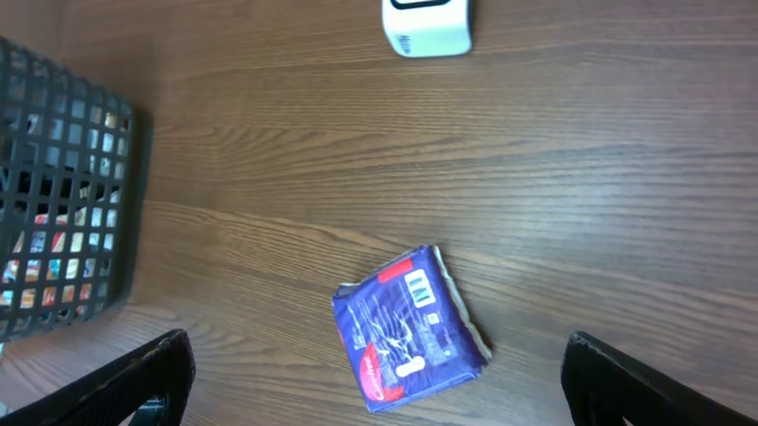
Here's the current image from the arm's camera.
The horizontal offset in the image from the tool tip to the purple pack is 0.038 meters right.
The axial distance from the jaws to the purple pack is 0.199 meters.
